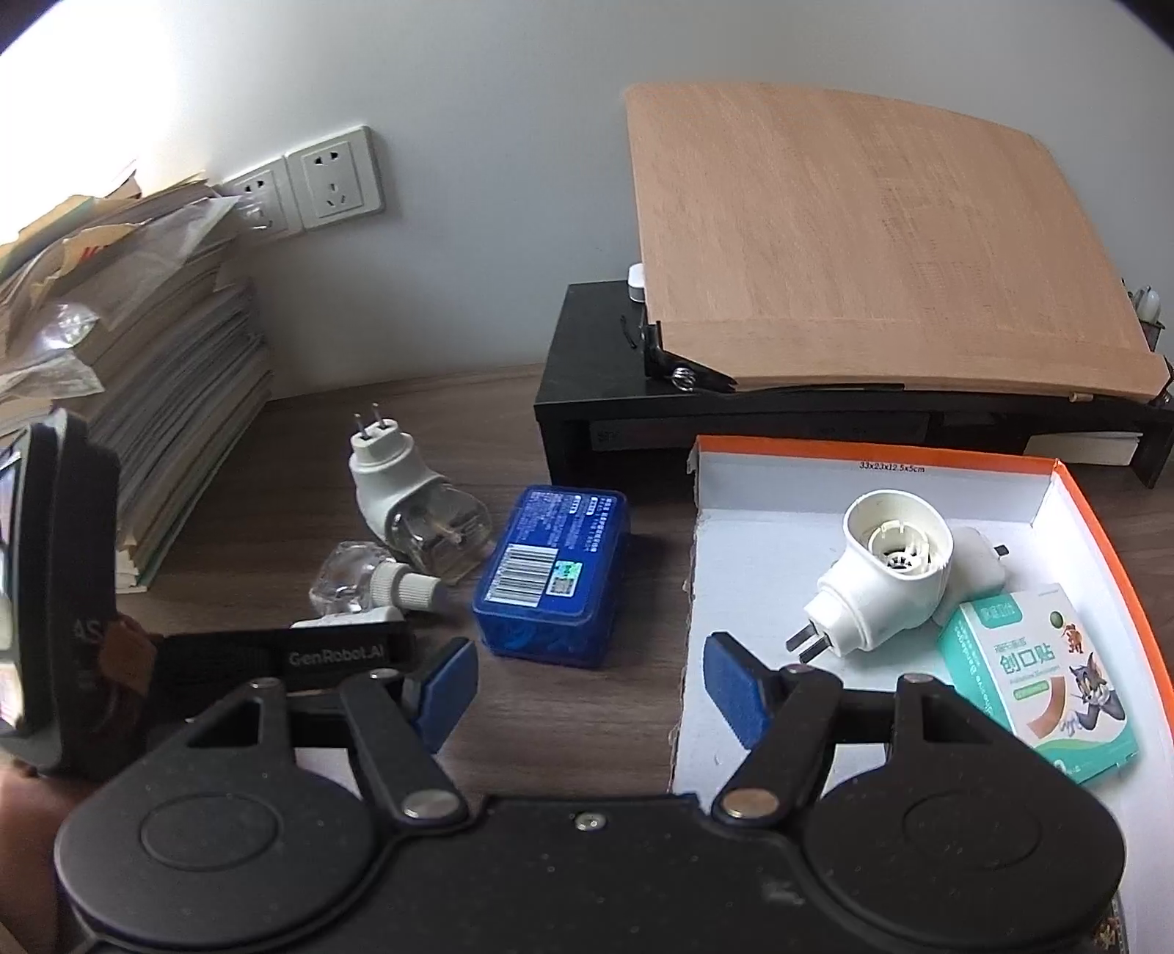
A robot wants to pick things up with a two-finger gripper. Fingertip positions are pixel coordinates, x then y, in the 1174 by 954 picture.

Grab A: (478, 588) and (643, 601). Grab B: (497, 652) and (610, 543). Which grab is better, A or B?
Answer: A

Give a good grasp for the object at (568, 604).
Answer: [[469, 641], [621, 652]]

